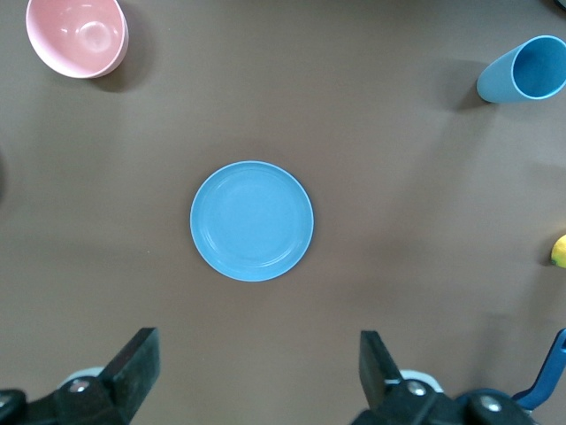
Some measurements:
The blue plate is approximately 20 cm in width.
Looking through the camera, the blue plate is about 57 cm away.
